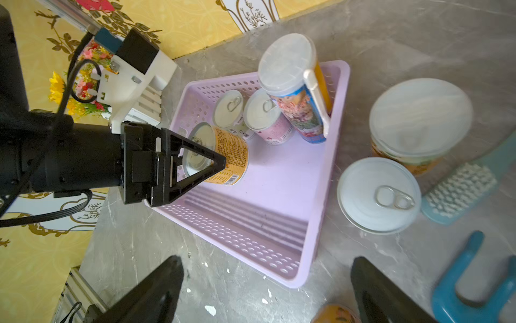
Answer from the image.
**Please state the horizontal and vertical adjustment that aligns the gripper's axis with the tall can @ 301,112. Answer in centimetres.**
4.4 to the right; 4.0 up

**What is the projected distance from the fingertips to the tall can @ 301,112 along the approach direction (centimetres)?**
15.9

